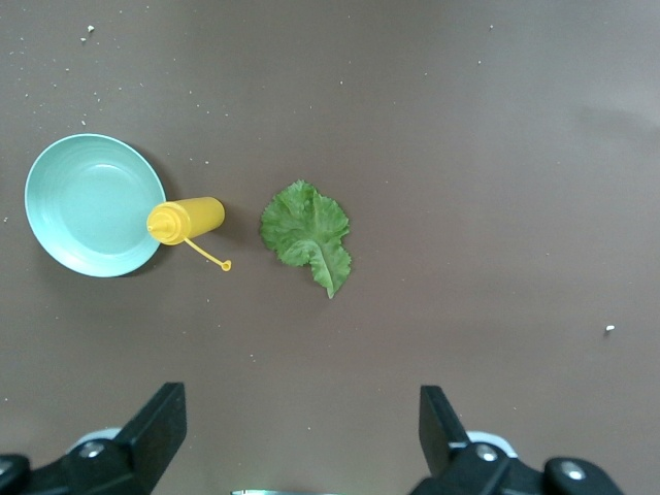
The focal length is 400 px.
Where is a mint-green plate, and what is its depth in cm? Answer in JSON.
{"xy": [93, 190], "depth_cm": 56.4}
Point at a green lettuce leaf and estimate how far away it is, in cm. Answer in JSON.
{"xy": [303, 222], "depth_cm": 56.5}
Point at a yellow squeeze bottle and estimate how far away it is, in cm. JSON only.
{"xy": [175, 222], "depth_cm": 42.6}
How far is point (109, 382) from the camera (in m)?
0.626
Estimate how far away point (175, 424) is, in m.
0.141
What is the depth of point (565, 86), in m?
0.534
